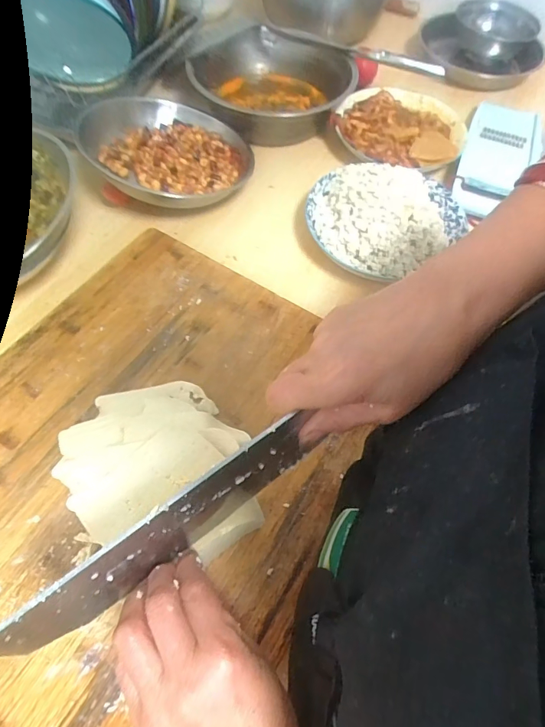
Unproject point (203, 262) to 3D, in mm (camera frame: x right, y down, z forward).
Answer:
(-81, -119, 506)

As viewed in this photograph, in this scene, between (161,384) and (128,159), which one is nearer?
(161,384)

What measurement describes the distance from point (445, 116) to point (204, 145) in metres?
0.383

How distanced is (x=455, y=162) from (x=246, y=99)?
13.93 inches

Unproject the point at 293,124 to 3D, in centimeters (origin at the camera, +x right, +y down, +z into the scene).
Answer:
(3.0, -33.8, 61.0)

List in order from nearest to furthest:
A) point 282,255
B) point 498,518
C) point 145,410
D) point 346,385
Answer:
point 498,518 → point 346,385 → point 145,410 → point 282,255

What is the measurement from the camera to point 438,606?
0.159 m

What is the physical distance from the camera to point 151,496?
0.335m

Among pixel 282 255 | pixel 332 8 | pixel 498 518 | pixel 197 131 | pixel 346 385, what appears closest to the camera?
pixel 498 518

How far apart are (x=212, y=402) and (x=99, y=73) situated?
1.858 feet

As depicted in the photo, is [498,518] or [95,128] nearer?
[498,518]

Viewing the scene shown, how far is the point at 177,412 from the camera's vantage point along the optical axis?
38.3cm

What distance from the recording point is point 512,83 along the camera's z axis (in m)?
0.749

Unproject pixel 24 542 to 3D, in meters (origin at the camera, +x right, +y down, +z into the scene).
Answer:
(-0.202, 0.146, 0.350)

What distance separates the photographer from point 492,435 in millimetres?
182

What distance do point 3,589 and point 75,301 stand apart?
0.908 ft

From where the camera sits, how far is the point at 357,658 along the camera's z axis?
7.36 inches

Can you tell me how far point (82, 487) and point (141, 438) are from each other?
57 mm

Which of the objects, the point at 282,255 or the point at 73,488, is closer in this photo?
the point at 73,488

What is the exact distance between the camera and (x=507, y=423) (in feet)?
0.587

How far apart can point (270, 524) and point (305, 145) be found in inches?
21.33

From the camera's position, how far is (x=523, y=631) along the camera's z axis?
0.418 ft

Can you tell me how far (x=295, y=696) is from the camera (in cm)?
26.6
